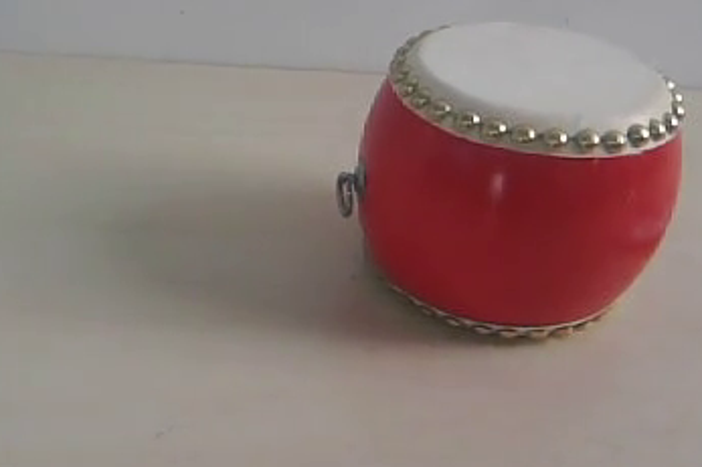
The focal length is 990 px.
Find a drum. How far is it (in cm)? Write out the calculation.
Position in the image: (518, 176)
Endpoints: (369, 113), (662, 240)
Span in pixels = √((662 - 369)² + (240 - 113)²) = 319 px
Actual span ≈ 13.5 cm
Distance from the camera = focal length · actual span / span in pixels = 990 · 13.5 / 319 = 41.9 cm
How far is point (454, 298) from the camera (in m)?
0.424
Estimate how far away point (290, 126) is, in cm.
59.9
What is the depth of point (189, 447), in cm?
37.1
